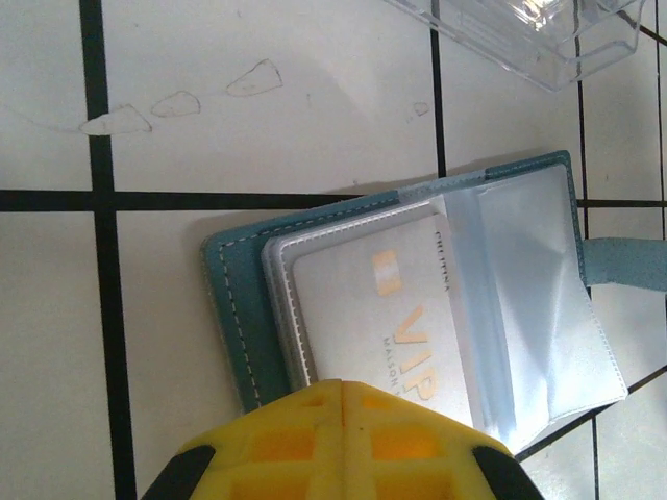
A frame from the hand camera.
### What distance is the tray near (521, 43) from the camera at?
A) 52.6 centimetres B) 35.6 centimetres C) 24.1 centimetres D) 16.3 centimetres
D) 16.3 centimetres

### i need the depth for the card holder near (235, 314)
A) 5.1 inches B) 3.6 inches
B) 3.6 inches

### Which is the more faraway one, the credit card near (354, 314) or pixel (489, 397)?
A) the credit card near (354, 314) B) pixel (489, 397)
B) pixel (489, 397)

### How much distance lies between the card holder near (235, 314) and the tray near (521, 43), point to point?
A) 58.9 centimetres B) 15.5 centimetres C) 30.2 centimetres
B) 15.5 centimetres

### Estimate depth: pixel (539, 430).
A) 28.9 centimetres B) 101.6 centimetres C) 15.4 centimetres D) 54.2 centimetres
C) 15.4 centimetres

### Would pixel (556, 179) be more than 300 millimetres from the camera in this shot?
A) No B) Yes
A) No

